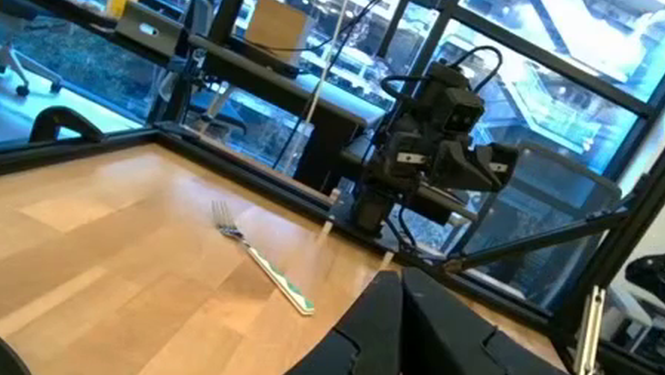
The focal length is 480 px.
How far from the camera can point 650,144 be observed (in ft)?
10.031

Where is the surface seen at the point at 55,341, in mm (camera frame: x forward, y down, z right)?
(323, 104, -186)

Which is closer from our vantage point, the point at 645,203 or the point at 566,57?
the point at 645,203

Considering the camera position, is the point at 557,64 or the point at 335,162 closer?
the point at 335,162

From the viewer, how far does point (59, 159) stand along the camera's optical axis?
0.574 metres

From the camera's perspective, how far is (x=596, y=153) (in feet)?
10.380

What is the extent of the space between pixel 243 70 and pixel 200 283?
29.82 inches

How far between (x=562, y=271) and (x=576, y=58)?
271.3cm

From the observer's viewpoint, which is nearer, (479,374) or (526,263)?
(479,374)

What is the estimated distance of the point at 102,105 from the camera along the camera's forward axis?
3.532 metres

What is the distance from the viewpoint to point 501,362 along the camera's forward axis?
0.062m

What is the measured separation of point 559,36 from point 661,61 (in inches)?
26.44

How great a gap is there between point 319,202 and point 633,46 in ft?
9.991

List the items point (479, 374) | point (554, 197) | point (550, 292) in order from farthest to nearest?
1. point (554, 197)
2. point (550, 292)
3. point (479, 374)

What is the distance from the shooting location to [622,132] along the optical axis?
10.221 ft

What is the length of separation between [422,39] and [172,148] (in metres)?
2.711

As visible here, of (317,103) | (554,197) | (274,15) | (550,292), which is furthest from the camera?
(554,197)

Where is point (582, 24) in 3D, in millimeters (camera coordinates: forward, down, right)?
(2995, -1029, 1583)

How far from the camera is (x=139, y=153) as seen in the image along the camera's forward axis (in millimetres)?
708

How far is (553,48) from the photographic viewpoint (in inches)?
120.40

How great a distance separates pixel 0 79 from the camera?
3.294 metres

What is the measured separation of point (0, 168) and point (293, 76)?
793mm

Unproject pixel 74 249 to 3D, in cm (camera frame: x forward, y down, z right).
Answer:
(42.7, 5.5, -22.6)
